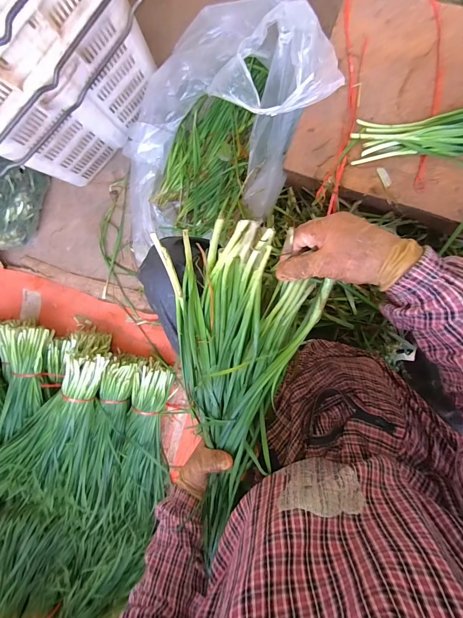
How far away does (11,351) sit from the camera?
2.693ft

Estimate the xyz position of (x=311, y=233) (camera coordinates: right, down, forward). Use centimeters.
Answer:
(8.8, -8.2, 31.7)

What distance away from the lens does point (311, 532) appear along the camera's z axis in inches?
9.93

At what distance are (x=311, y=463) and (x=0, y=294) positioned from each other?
105.7 cm

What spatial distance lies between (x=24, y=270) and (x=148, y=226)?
45.6 centimetres

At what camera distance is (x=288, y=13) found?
0.470 m

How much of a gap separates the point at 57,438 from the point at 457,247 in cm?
109.7

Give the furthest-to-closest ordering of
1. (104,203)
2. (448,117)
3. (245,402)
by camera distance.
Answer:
(104,203) → (448,117) → (245,402)

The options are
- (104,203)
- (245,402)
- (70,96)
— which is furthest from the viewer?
(104,203)

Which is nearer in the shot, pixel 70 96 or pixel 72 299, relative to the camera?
pixel 70 96

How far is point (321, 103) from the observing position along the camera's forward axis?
20.85 inches

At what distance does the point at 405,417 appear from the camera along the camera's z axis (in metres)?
0.386

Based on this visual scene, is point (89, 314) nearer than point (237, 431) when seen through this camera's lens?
No

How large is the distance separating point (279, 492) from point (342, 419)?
165 mm

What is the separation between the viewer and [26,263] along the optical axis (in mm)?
909

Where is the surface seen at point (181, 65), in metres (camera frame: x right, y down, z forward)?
(-0.107, -0.523, 0.623)

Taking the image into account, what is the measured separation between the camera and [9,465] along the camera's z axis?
841 mm

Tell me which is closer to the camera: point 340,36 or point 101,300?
point 340,36

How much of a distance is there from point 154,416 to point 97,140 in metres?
0.773

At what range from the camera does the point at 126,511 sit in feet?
2.876

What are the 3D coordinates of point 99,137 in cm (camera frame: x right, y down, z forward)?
(-34.4, -44.7, 75.4)

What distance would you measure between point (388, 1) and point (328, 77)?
0.587ft

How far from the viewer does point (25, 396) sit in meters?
0.824
